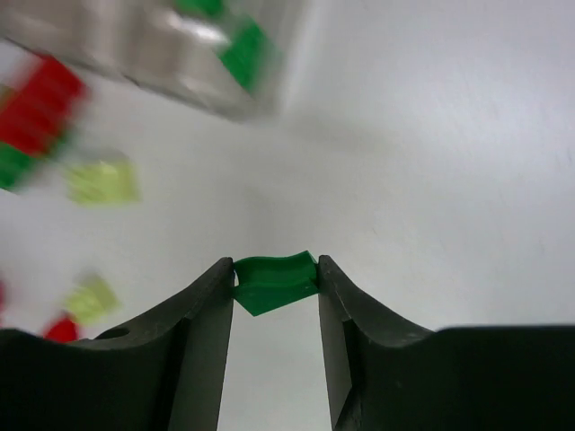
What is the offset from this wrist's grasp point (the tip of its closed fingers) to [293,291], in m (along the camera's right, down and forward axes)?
(0.007, 0.008, -0.015)

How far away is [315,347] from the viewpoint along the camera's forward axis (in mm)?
289

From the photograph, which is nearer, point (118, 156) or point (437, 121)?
point (437, 121)

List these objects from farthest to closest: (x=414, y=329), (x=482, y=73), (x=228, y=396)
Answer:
(x=228, y=396)
(x=482, y=73)
(x=414, y=329)

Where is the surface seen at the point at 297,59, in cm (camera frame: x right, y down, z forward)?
(0.6, -11.0, 24.6)

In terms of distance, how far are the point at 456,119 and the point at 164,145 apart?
0.217m

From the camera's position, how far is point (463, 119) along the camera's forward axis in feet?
0.755

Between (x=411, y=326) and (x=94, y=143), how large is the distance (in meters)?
0.307

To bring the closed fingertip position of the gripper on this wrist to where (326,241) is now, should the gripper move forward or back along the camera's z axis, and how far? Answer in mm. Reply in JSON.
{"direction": "forward", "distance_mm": 120}

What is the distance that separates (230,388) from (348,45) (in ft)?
0.970

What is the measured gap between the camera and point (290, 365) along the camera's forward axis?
298 millimetres

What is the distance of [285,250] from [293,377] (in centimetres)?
11.3

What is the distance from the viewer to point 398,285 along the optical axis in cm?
26.2

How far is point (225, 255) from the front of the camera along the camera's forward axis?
292 millimetres

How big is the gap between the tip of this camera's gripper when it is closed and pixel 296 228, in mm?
124

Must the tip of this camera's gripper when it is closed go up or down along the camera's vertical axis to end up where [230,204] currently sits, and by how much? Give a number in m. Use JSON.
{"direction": "up", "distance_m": 0.030}

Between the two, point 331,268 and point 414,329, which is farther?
point 331,268

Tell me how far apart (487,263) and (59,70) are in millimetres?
324

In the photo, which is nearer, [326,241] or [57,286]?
[326,241]

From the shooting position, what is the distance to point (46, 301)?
1.145ft

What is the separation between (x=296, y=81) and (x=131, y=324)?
0.211 meters

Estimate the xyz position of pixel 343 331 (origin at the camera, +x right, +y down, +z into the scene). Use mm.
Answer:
(12, 25, 76)

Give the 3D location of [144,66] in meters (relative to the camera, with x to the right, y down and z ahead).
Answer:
(-0.112, -0.117, 0.272)

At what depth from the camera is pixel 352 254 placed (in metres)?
0.266

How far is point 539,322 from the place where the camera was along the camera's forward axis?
0.800 ft

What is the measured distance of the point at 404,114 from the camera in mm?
238

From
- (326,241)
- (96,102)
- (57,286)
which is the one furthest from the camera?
(57,286)
